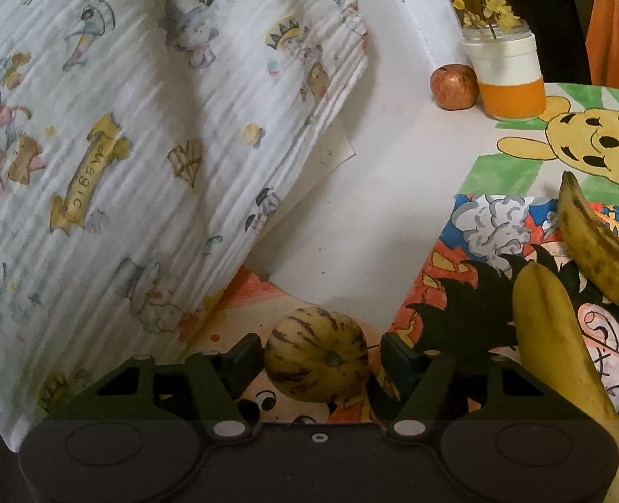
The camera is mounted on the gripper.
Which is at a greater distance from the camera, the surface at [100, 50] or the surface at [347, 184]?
the surface at [347, 184]
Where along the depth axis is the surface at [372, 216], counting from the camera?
253mm
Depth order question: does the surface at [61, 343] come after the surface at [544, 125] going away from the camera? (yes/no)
no
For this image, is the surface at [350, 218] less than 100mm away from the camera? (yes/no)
no
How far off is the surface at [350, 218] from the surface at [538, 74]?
261mm
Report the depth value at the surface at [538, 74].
211mm
